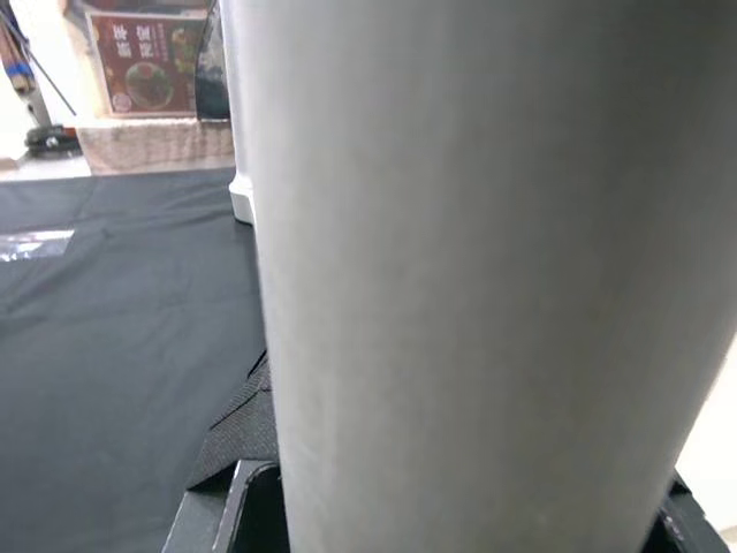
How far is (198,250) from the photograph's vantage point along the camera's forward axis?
45.4 centimetres

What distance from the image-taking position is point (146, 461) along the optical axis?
0.25 metres

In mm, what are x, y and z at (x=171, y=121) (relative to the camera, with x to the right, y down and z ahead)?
(-425, -321, 987)

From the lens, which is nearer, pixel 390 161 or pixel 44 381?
pixel 390 161

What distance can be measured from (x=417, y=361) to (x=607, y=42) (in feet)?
0.11

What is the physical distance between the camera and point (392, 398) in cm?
5.2

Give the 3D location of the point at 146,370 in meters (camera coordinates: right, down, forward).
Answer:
(-0.148, 0.065, 0.308)

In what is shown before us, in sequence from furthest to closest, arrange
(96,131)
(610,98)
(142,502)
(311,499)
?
1. (96,131)
2. (142,502)
3. (311,499)
4. (610,98)

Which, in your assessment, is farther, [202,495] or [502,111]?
[202,495]

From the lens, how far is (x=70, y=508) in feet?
0.73

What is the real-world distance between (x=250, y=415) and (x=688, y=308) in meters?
0.06

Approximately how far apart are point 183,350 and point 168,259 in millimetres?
141

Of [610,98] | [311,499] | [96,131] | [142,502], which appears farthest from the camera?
[96,131]

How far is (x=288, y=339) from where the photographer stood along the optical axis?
0.06 m

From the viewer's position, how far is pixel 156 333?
34.1 centimetres

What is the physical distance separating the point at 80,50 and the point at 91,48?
0.096 ft

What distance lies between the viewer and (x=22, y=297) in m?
0.37

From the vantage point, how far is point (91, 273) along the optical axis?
1.346 feet

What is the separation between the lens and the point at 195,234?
0.48 metres

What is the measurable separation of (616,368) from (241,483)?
51 millimetres

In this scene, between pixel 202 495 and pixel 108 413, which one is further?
pixel 108 413

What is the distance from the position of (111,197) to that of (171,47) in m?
0.53

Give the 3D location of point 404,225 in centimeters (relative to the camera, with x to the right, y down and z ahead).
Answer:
(0.3, -0.4, 4.4)
